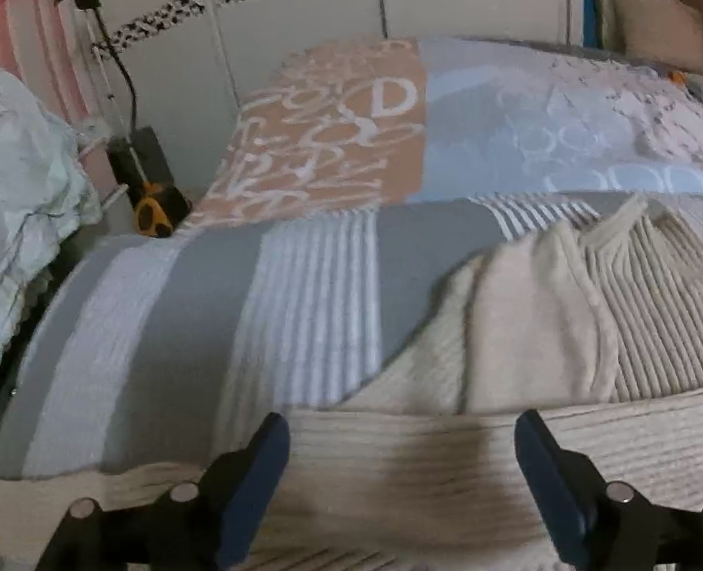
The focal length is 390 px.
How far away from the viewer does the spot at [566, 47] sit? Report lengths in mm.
Approx. 1427 mm
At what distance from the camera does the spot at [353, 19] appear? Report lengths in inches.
Approx. 67 in
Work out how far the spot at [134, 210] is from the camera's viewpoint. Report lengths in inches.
Approx. 77 in
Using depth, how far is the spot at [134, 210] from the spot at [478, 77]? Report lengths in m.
Approx. 1.93 m
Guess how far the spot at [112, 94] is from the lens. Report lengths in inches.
Approx. 69 in
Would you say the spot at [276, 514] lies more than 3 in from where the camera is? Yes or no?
Yes
